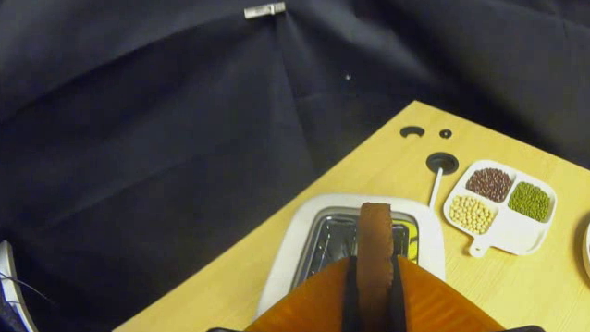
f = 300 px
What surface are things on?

They are on a light wooden tabletop.

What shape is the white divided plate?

It is a square with rounded corners and a small tab sticking out.

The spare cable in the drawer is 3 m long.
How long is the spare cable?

3 m

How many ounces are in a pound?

16 ounces

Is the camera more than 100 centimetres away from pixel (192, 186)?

no

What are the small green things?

They look like small green beans.

